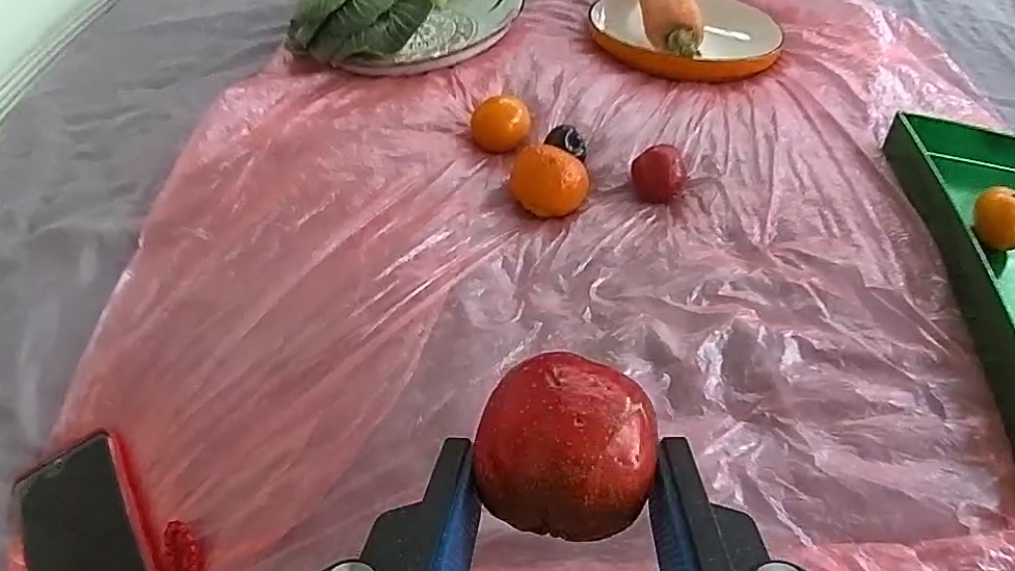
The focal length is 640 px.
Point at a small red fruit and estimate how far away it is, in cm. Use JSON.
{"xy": [564, 437], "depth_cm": 10.0}
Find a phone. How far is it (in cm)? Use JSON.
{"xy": [85, 531], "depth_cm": 21.8}
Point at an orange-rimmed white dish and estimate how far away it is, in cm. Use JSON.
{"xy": [743, 39], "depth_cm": 51.4}
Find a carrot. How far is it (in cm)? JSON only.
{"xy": [673, 24], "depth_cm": 46.7}
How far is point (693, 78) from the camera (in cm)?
47.4
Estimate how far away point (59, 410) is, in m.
0.254
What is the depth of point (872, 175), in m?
0.385
